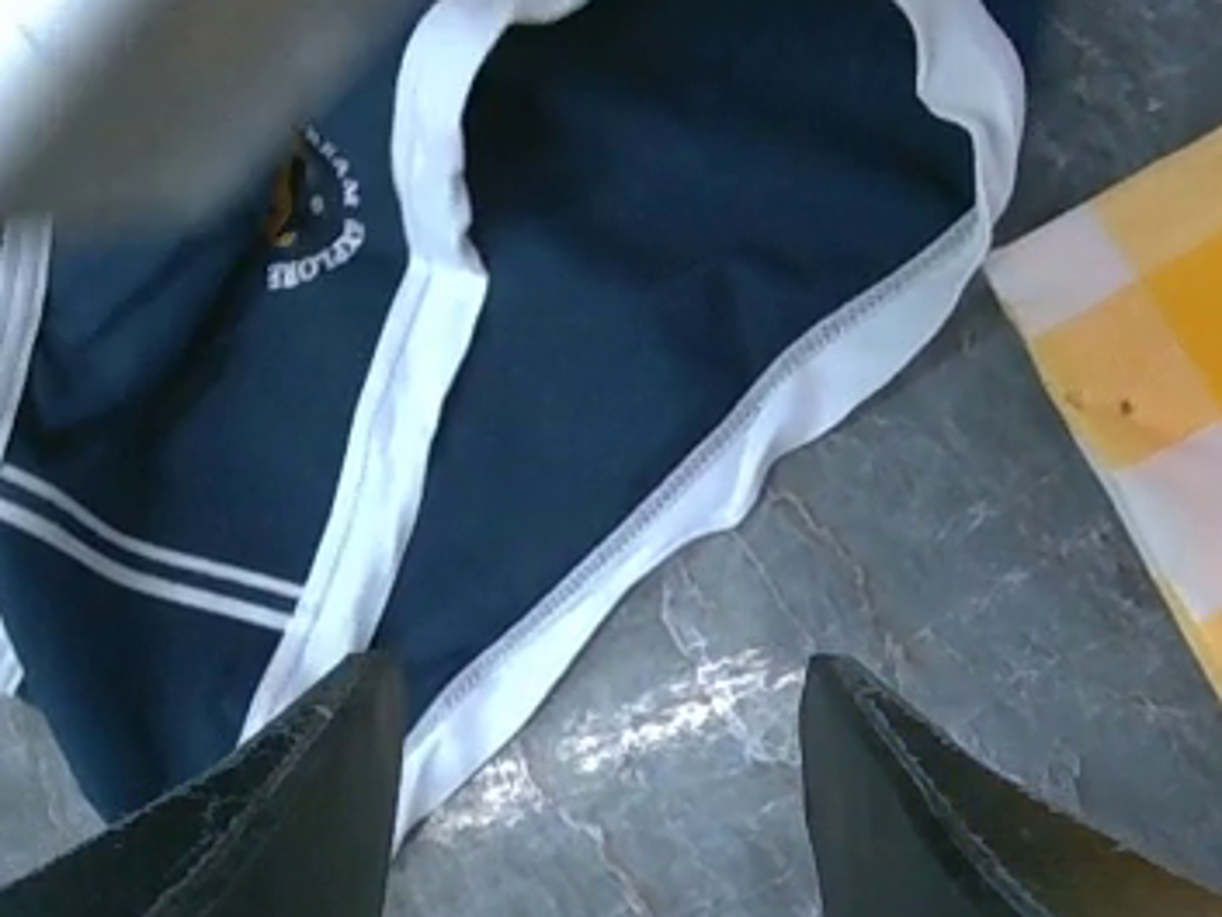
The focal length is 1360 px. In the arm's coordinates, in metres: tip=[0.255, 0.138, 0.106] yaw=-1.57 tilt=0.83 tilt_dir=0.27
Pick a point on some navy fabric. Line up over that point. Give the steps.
Navy fabric: at (713, 161)
Where the gripper would land: (755, 593)
Offset right in the picture: about -0.006 m
Offset up in the picture: about 0.074 m
Picture right, in the arm's axes = (cos(yaw), sin(yaw)) = (cos(-1.57), sin(-1.57)) = (0.001, -1.000)
Picture up, in the arm's axes = (-sin(yaw), cos(yaw)) = (1.000, 0.001)
Move = offset right * picture right + offset up * picture up = -0.006 * (0.001, -1.000) + 0.074 * (1.000, 0.001) = (0.074, 0.006) m
New position = tip + move = (0.255, 0.138) + (0.074, 0.006) = (0.329, 0.144) m
Distance to move = sqrt(0.074^2 + 0.006^2) = 0.074 m
Lined up before the move (within 0.02 m)? 0.074 >= 0.02, so no
